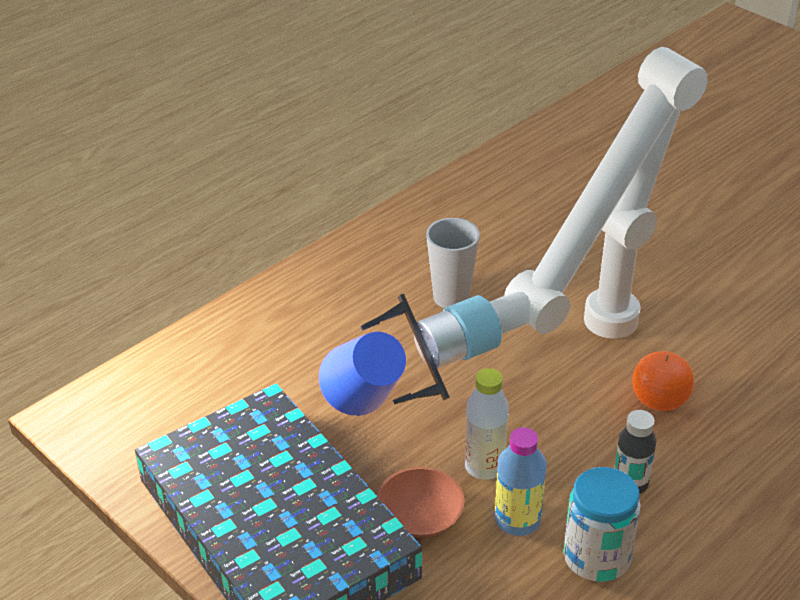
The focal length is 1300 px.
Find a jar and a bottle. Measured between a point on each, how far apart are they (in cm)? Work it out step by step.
Jar: at (601, 524), depth ~ 136.9 cm
Bottle: at (520, 484), depth ~ 142.5 cm
Difference across the image ~ 8.7 cm
Depth difference = 142.5 - 136.9 = 5.6 cm
Straight-line distance = sqrt(difference across the image**2 + depth difference**2) = sqrt(8.7**2 + 5.6**2) = 10.3 cm
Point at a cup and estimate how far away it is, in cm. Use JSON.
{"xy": [362, 373], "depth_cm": 144.0}
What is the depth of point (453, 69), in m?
3.626
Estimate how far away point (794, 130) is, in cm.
210.5
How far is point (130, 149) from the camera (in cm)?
333.9
